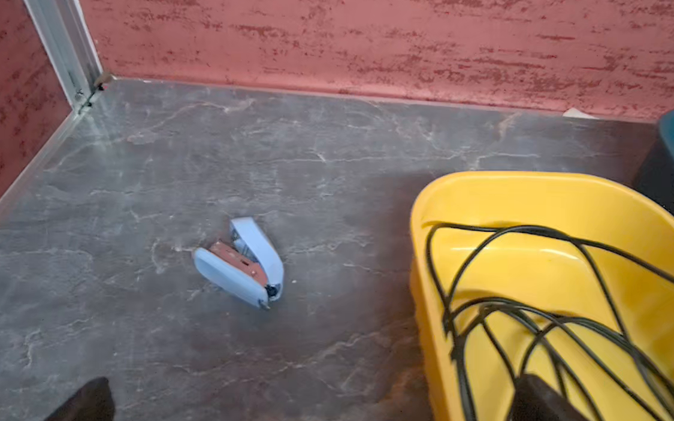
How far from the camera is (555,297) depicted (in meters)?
0.289

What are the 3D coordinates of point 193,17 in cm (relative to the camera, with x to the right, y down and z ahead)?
(-15.5, -19.5, 40.9)

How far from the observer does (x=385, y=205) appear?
0.340 meters

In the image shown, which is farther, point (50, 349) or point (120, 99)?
point (120, 99)

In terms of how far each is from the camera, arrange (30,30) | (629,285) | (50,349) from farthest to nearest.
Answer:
(30,30), (629,285), (50,349)

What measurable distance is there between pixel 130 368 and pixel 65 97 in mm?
347

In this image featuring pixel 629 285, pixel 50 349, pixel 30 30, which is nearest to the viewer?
pixel 50 349

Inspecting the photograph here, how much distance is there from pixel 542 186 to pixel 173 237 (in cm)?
26.6

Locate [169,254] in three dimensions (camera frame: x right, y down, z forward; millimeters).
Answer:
(-125, 29, 295)

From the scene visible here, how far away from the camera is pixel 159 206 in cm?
32.2

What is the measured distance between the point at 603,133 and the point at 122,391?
463 mm

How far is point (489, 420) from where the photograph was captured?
239mm

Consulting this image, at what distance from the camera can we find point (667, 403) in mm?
247

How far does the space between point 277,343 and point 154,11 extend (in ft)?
1.152

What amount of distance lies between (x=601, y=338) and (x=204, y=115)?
1.198ft

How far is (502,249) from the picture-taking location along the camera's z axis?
306 millimetres

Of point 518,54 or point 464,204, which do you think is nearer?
point 464,204

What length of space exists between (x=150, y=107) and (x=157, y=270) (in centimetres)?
19.2

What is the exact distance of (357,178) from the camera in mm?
358

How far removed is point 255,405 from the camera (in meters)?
0.240

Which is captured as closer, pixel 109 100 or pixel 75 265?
pixel 75 265

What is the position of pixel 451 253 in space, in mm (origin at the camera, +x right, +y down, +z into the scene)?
(79, 26, 294)

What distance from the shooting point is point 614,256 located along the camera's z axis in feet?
0.933
